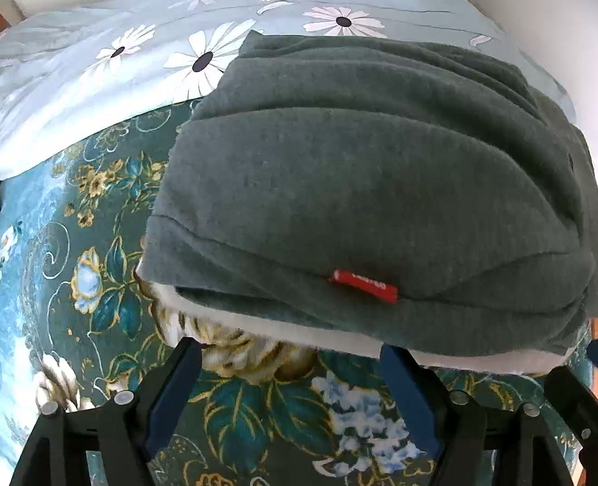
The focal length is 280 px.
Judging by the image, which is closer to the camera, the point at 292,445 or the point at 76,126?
the point at 292,445

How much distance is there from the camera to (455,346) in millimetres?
76

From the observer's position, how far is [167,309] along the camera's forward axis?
0.258 m

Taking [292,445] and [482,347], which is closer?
[482,347]

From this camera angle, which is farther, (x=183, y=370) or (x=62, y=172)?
(x=62, y=172)

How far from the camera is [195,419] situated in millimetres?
218

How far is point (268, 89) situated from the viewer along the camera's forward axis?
103mm

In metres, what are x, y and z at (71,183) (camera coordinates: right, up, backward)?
(-0.373, 0.110, -0.339)

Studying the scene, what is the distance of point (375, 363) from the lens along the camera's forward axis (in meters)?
0.233

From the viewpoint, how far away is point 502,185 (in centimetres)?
7.1

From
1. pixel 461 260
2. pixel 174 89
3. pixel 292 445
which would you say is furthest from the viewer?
pixel 174 89

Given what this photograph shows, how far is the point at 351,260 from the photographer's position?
0.078 metres

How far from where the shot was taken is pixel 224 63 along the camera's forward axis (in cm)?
31.7

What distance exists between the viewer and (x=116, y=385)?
0.231m

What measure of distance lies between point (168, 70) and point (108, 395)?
1.472 ft

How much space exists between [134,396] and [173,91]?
40.7 centimetres

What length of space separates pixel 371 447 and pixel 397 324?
20.8 centimetres

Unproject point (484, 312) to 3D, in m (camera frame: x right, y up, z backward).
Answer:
(0.061, -0.021, -0.075)

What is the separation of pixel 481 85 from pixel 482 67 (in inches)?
1.80

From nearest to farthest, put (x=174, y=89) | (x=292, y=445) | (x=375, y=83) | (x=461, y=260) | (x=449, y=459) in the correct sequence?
(x=449, y=459), (x=461, y=260), (x=375, y=83), (x=292, y=445), (x=174, y=89)

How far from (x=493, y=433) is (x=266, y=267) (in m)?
0.087

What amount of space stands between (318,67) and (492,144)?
0.252 feet

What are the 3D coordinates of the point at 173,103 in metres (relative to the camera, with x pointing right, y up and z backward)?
(-0.187, 0.217, -0.356)
